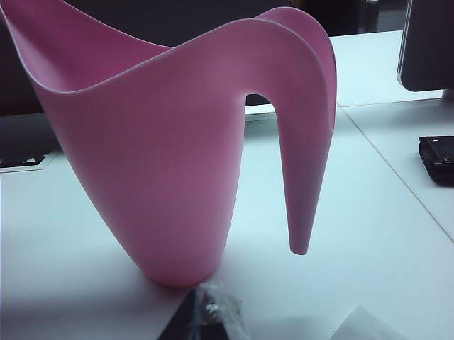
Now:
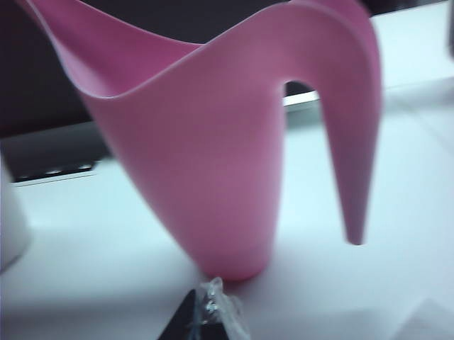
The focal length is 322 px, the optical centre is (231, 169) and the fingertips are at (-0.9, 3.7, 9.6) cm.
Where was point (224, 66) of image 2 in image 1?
[186, 73]
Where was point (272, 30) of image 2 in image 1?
[235, 44]
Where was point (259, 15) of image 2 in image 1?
[227, 27]
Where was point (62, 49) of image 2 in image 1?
[18, 37]
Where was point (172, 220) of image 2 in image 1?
[122, 223]
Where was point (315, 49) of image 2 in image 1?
[275, 67]
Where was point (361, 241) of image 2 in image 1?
[305, 251]
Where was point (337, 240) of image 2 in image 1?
[282, 248]
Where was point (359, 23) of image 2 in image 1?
[318, 47]
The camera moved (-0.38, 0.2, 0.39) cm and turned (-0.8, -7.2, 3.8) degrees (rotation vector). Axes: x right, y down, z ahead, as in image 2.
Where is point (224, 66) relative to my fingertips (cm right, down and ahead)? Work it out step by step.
In image 1: (186, 73)
Lens distortion: small
With the camera's turn undone = (186, 73) rotated by (0.8, 7.2, -3.8) degrees = (220, 71)
Parallax in y = 71 - 66 = 5 px, too small to triangulate
Depth: about 15.8 cm
Right of the camera = (x - centre x) * depth / focal length = (224 - 231) * 15.8 / 322 = -0.3 cm
Down from the camera = (y - centre y) * depth / focal length = (66 - 169) * 15.8 / 322 = -5.1 cm
From the fingertips = (right, down, depth) - fingertips = (-0.3, -5.1, 15.8) - (-0.9, 3.7, 9.6) = (0.6, -8.8, 6.2) cm
Would closing now pinch that exact spot? no
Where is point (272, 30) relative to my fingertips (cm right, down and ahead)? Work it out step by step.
In image 1: (235, 44)
Lens distortion: small, but the point shifts too little to triangulate reliably
Depth: about 15.2 cm
Right of the camera = (x - centre x) * depth / focal length = (272 - 231) * 15.2 / 322 = 1.9 cm
Down from the camera = (y - centre y) * depth / focal length = (30 - 169) * 15.2 / 322 = -6.6 cm
From the fingertips = (right, down, depth) - fingertips = (1.9, -6.6, 15.2) - (-0.9, 3.7, 9.6) = (2.8, -10.3, 5.6) cm
Would closing now pinch that exact spot? no
